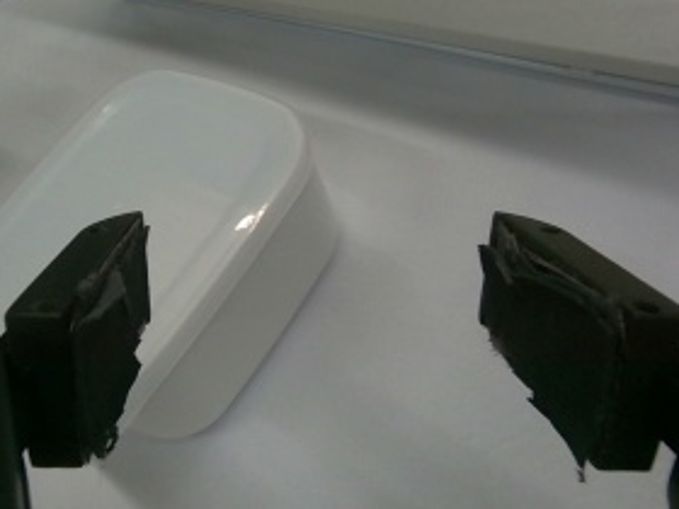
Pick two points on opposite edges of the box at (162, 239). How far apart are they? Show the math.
Real span ≈ 12.0 cm
Opposite edges: (46, 158), (284, 326)
Span in pixels = √((284 - 46)² + (326 - 158)²) = 291 px
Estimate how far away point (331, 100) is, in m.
0.27
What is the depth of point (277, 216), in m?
0.17
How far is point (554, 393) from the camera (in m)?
0.08
